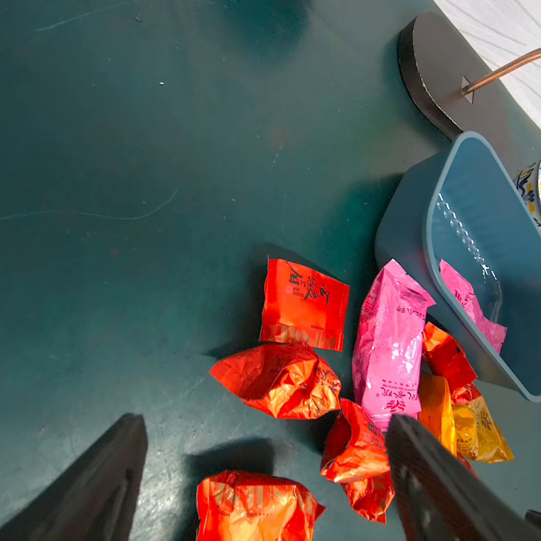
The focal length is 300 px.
Report the vector from the camera to the red packet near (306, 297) as three numbers in metres, with axes x right, y up, z backward.
[0.028, -0.023, -0.224]
